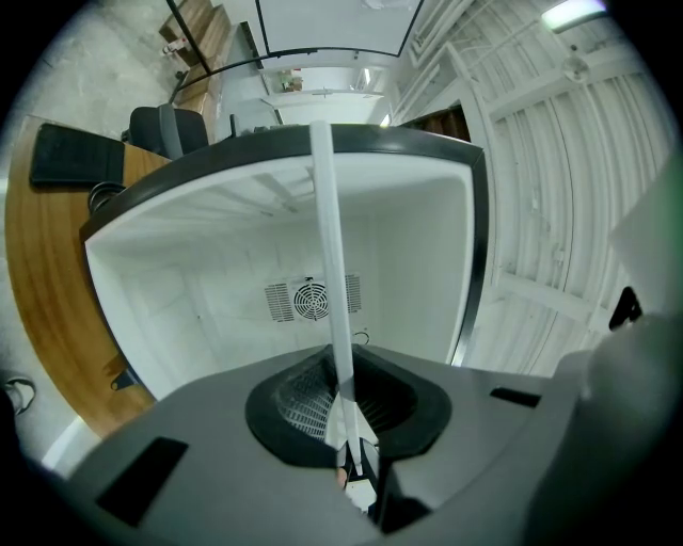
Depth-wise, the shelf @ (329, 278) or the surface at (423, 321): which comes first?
shelf @ (329, 278)
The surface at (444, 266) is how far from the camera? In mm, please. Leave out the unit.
135
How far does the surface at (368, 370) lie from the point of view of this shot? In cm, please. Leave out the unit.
8.4
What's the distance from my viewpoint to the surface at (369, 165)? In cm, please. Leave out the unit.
9.2
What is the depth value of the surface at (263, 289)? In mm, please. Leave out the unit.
297
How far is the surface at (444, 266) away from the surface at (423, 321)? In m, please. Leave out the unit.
0.082
